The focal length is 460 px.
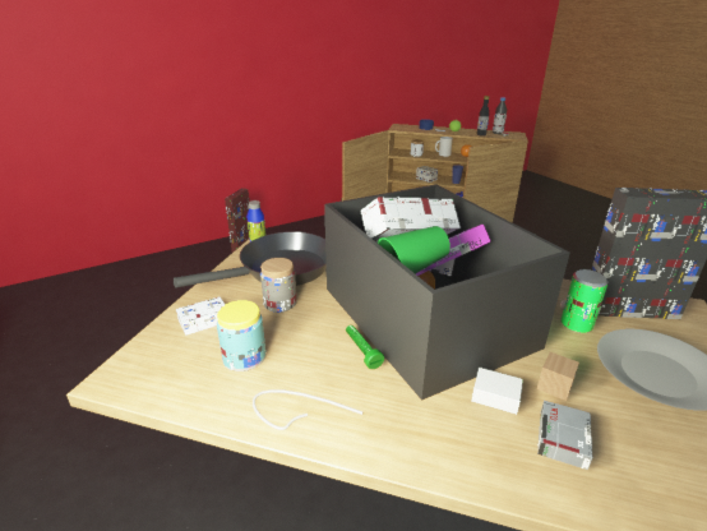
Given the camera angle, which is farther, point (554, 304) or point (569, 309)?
point (569, 309)

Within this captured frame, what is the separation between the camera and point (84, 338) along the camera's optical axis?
7.813 ft

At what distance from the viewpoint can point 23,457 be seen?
176.8 cm

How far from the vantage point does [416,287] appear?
72.2 centimetres

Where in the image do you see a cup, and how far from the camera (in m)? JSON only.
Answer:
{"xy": [417, 246], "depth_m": 0.802}

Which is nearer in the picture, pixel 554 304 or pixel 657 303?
pixel 554 304

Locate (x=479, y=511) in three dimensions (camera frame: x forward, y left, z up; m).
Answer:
(0.631, -0.174, -0.340)

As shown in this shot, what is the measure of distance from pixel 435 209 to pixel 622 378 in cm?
46.8

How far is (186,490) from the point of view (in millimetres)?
1647

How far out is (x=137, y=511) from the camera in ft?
5.192

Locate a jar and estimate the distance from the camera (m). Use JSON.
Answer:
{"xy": [278, 285], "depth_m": 0.975}

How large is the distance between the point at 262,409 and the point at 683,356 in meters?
0.806

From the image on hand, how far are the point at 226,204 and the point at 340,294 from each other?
2011mm

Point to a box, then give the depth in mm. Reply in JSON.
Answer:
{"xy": [199, 315], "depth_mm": 956}

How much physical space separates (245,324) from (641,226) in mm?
793

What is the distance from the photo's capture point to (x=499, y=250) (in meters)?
0.952

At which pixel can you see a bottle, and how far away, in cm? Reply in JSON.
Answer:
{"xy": [255, 221], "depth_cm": 125.7}

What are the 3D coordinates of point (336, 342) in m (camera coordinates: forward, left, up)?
(0.927, 0.035, -0.156)

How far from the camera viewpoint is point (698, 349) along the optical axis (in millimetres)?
912

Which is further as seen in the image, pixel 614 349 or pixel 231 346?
pixel 614 349

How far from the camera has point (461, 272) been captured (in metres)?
1.087
